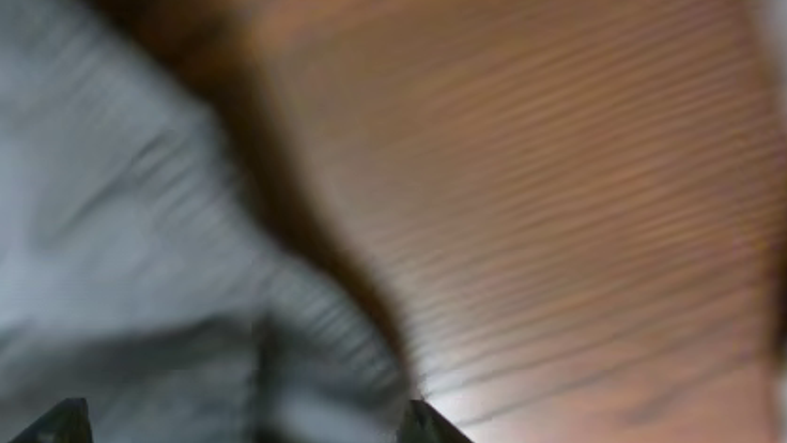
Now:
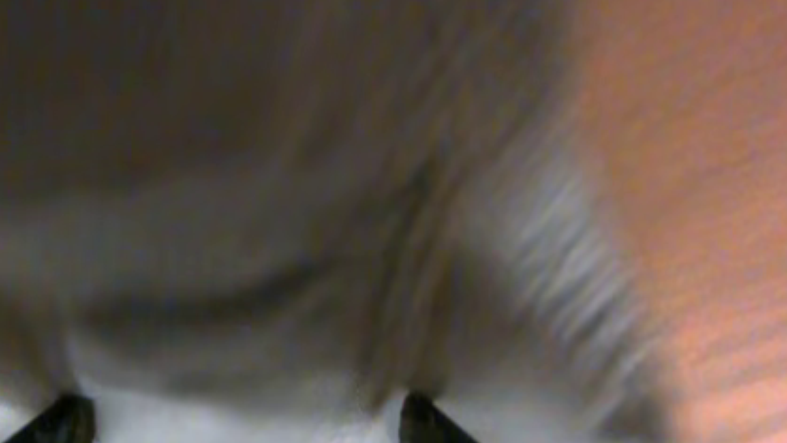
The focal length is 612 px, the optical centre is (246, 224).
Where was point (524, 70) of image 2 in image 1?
[345, 238]
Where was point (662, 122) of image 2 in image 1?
[409, 257]
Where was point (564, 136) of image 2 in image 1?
[368, 262]
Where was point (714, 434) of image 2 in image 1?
[491, 408]
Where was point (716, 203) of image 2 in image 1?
[446, 290]
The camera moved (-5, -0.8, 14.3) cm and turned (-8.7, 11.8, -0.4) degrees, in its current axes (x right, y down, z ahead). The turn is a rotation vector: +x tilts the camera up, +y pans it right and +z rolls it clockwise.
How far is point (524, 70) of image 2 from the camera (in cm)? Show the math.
Match in image 1: (345, 238)
Lens distortion: small
With the camera's turn undone = (345, 238) rotated by (8.7, -11.8, 0.4) degrees = (218, 145)
Parallax in x = 218 - 524 = -306 px
Pixels from centre = 218 - 246 = -28 px
Depth = (focal length * move right - pixels from centre * move ahead) / parallax = (612 * (-5) - (-28) * 14.3) / (-306) = (-3060 - (-400.4)) / (-306) = -2659.6 / (-306) = 8.7 cm
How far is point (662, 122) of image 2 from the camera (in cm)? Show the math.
Match in image 1: (409, 257)
Lens distortion: small
With the camera's turn undone = (409, 257) rotated by (8.7, -11.8, 0.4) degrees = (279, 165)
Parallax in x = 279 - 662 = -383 px
Pixels from centre = 279 - 246 = 33 px
Depth = (focal length * move right - pixels from centre * move ahead) / parallax = (612 * (-5) - 33 * 14.3) / (-383) = (-3060 - 471.9) / (-383) = -3531.9 / (-383) = 9.2 cm
